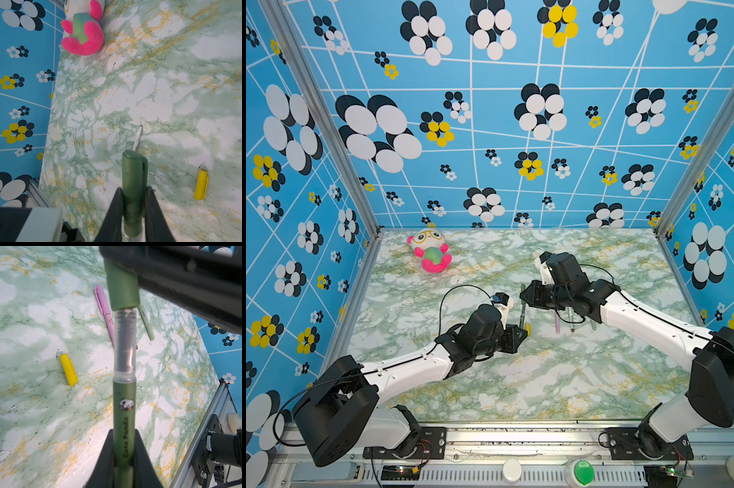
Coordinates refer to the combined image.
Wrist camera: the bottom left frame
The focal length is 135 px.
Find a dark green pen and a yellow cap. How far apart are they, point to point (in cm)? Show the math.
Dark green pen: pixel (124, 409), depth ≈ 6.4 cm
Yellow cap: pixel (68, 369), depth ≈ 18.0 cm
Difference in the image plane ≈ 7.4 cm
Depth difference = 18.0 − 6.4 = 11.6 cm
Total distance = √(difference in the image plane² + depth difference²) = √(7.4² + 11.6²) = 13.8 cm
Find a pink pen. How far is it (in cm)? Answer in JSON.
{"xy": [103, 308], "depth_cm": 24.7}
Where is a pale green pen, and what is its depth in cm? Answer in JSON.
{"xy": [146, 322], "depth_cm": 32.5}
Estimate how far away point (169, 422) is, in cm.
29.4
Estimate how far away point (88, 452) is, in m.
0.18
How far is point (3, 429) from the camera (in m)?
0.14
